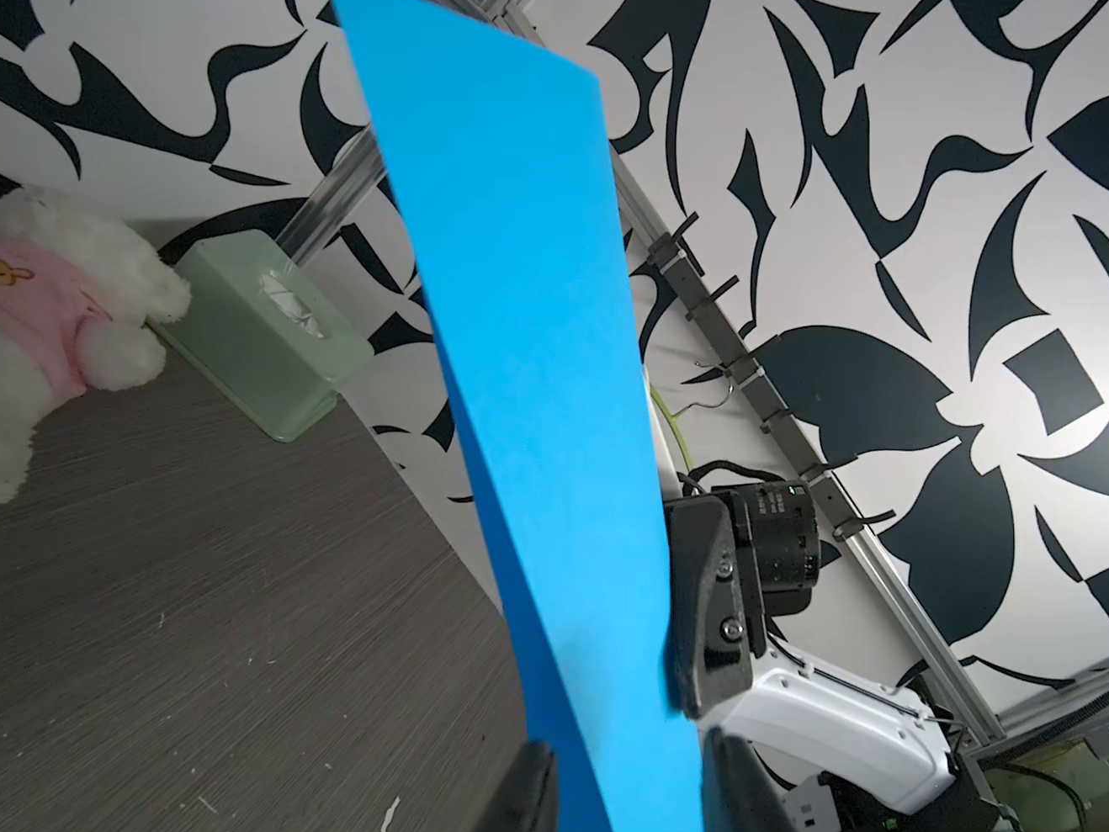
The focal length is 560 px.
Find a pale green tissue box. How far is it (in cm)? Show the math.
Location: (264, 336)
Edge pixels: (211, 381), (308, 278)
Apparent size = sqrt((308 - 211)^2 + (381 - 278)^2) = 141 px
Real size ≈ 15.2 cm
Distance from the camera = focal length * real size / apparent size = 560 * 15.2 / 141 = 60.4 cm
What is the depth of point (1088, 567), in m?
0.651
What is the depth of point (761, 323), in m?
0.680
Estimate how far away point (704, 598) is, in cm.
19.0
